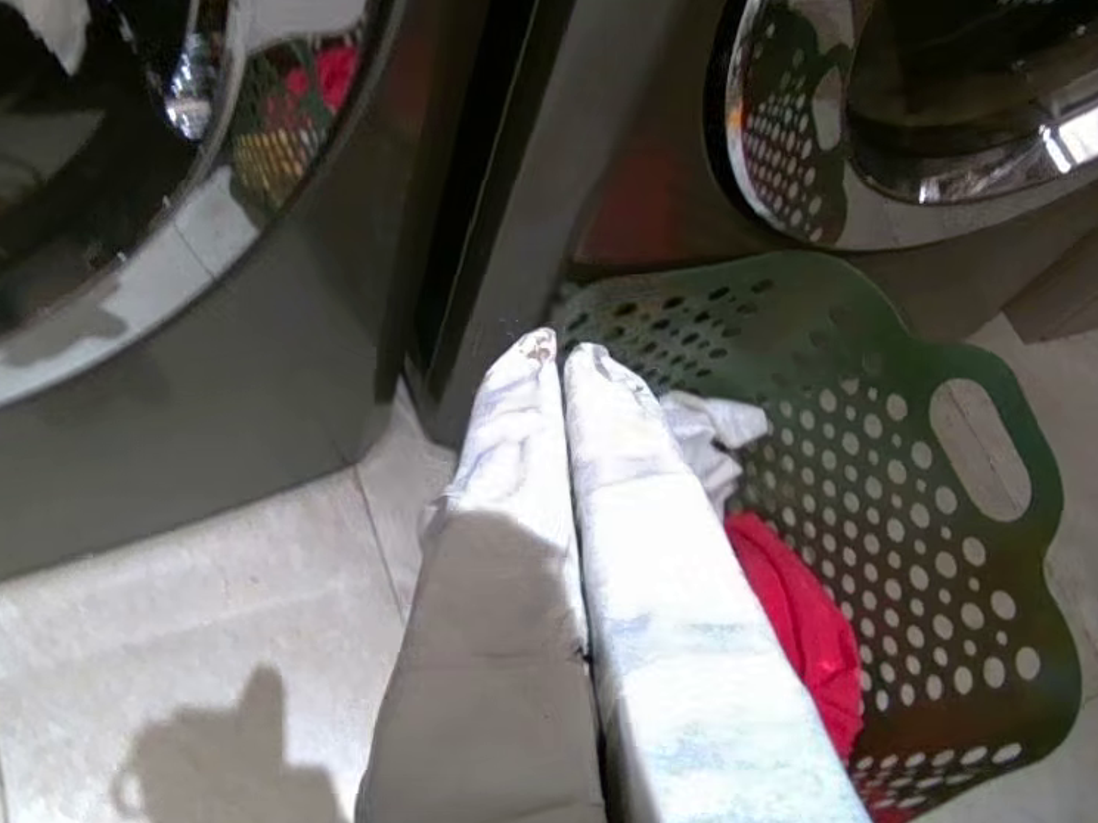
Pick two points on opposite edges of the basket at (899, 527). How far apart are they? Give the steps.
Actual size ≈ 36.8 cm
Opposite edges: (725, 261), (1048, 754)
Size in the image = √((1048 - 725)² + (754 - 261)²) = 589 px
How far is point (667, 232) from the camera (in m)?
0.619
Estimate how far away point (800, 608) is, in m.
0.761
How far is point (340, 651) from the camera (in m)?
0.806
